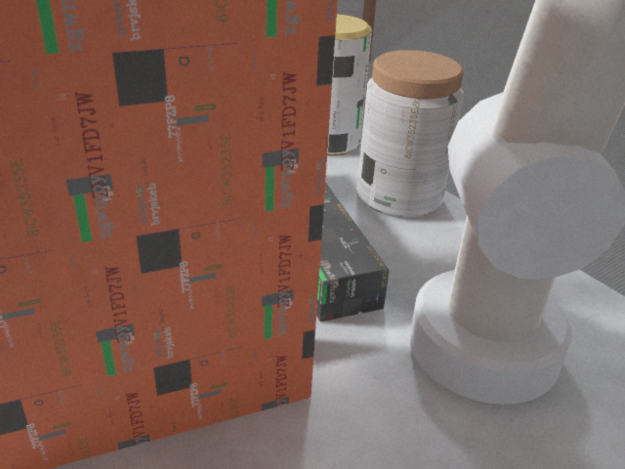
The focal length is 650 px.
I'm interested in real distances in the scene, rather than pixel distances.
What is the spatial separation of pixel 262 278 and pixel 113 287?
0.071 metres

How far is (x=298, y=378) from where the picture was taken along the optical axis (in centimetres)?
37.2

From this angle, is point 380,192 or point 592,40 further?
point 380,192

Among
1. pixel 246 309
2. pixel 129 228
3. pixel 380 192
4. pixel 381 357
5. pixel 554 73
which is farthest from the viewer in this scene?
pixel 380 192

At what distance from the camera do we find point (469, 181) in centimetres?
34.1

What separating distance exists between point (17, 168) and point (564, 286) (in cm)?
39.2

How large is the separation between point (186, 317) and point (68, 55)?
13.7 cm

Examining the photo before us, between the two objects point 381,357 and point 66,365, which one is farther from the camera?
point 381,357

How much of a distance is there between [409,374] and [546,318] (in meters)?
0.092

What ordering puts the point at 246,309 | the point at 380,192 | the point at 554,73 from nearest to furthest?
1. the point at 554,73
2. the point at 246,309
3. the point at 380,192

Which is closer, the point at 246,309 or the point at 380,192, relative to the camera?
the point at 246,309

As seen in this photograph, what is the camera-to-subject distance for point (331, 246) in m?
0.454

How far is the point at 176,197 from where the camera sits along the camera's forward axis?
27.7 centimetres

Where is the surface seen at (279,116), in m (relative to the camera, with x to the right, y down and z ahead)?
(-0.014, -0.050, 0.274)

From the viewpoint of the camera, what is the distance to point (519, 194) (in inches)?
12.28

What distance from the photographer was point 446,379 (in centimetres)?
39.0

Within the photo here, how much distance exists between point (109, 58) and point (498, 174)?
185 mm

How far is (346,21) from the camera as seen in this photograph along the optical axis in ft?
1.975

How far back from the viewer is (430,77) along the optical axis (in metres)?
0.489

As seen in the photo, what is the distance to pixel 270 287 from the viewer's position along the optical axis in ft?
1.069

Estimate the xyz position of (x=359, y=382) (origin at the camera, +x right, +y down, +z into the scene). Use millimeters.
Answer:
(29, 91, 399)

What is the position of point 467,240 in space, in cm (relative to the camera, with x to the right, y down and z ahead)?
(8.9, 0.4, 37.1)
